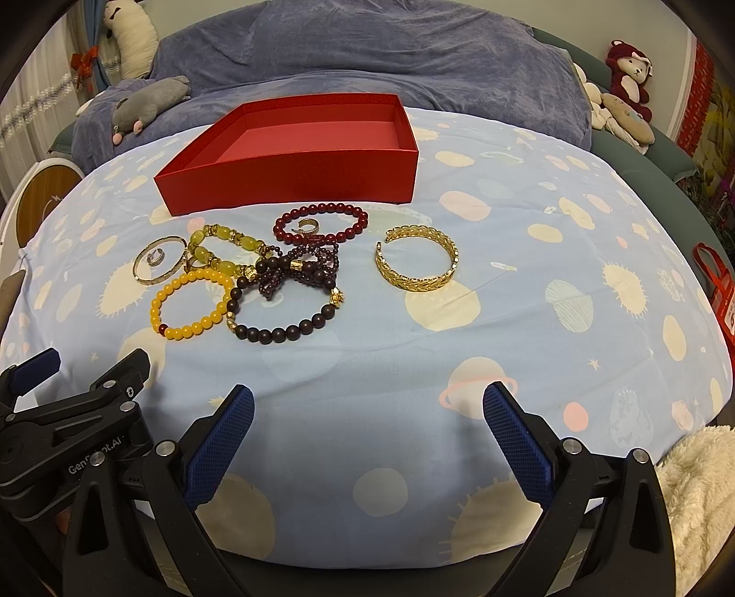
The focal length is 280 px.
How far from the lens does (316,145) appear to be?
30.7 centimetres

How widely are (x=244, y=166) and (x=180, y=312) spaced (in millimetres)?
125

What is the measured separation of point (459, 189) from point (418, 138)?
0.461ft

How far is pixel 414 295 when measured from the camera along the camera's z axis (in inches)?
6.83

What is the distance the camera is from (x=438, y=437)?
0.124m

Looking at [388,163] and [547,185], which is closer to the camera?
[388,163]

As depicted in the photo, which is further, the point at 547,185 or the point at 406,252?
the point at 547,185

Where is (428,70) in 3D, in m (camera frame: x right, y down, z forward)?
(0.255, -1.020, 0.877)

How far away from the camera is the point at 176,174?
190 mm

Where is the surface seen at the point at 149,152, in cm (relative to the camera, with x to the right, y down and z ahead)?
(-44.0, -31.5, 37.5)

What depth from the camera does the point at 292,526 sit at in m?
0.098

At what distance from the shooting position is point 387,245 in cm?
20.0

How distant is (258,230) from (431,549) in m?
0.238

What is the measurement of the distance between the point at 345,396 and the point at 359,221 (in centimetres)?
13.2

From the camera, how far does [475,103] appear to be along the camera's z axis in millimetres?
731

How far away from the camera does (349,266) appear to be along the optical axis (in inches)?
7.42

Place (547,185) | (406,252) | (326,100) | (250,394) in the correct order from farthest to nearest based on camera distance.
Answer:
(326,100) > (547,185) > (406,252) > (250,394)
